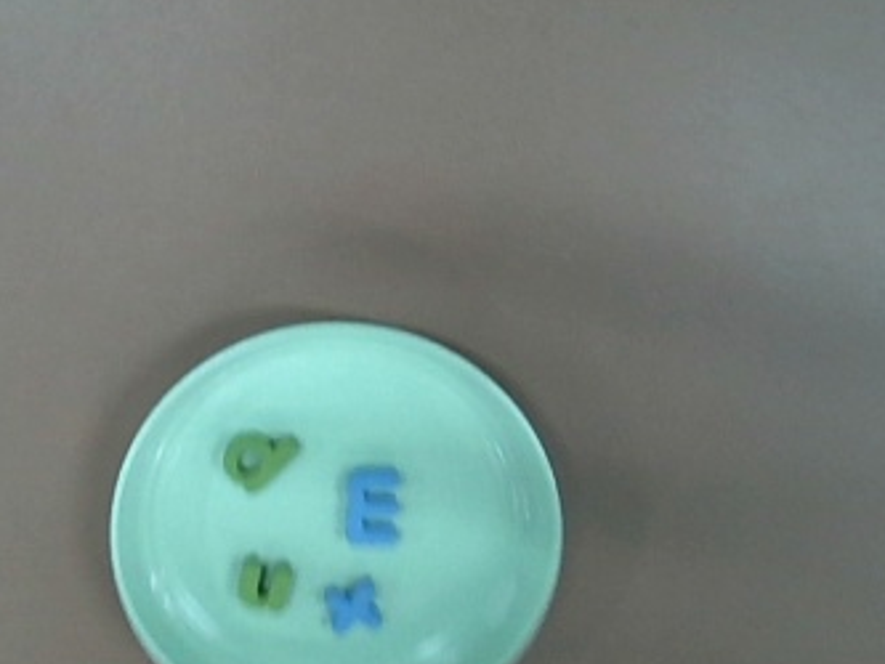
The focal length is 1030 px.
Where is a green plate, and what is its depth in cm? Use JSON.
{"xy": [410, 513], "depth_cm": 48.0}
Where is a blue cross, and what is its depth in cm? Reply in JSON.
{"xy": [352, 604], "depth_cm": 48.3}
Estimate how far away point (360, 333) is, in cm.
44.0
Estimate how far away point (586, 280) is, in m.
0.46
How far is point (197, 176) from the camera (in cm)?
44.6
